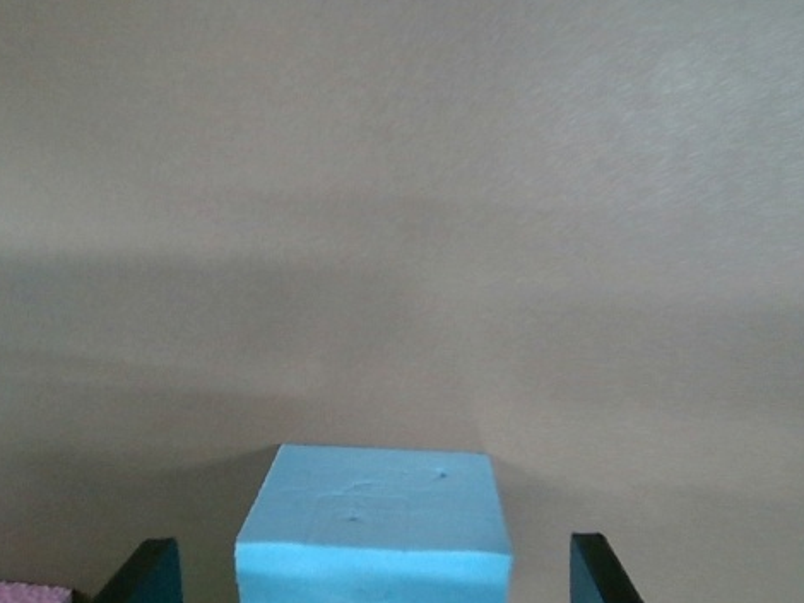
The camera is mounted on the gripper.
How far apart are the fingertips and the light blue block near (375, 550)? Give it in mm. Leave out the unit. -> 30
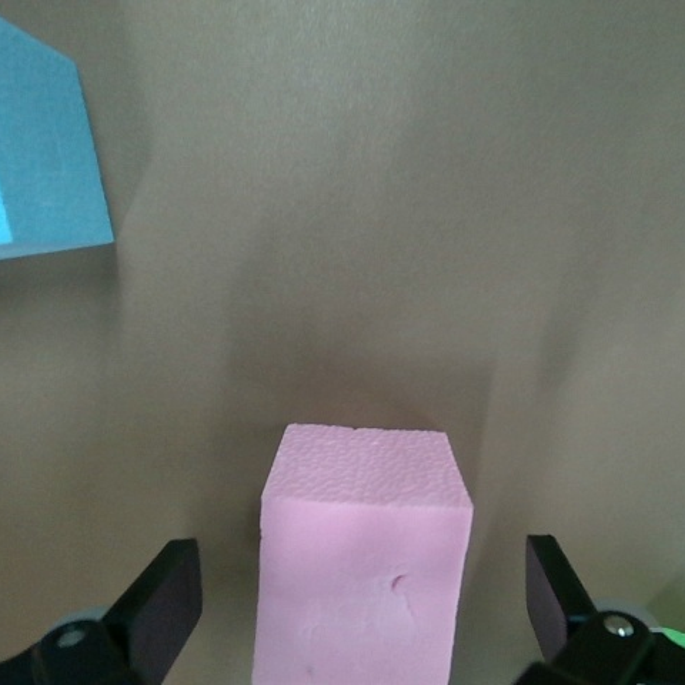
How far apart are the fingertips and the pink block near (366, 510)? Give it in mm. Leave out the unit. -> 21
